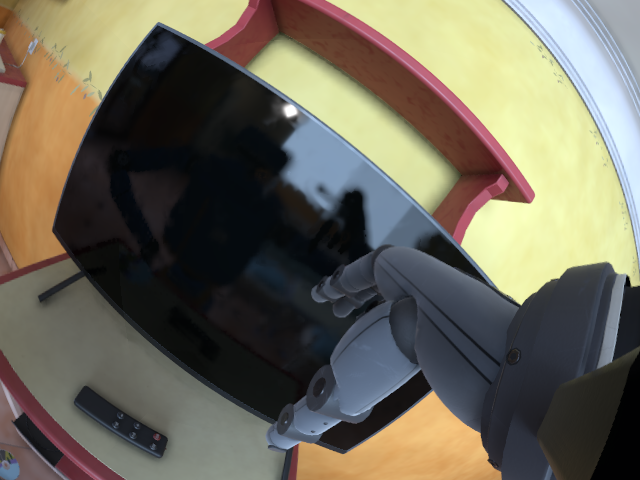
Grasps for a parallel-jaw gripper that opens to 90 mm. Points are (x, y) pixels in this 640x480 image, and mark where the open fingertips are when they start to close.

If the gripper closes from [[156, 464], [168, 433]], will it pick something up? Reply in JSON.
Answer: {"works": false, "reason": "off_balance"}

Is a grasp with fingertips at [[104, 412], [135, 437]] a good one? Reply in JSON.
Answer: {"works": false, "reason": "too_narrow"}

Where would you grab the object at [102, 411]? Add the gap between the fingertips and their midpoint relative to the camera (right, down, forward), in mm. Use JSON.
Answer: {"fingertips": [[112, 440], [127, 410]], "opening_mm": 66, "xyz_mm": [-304, 282, 231]}

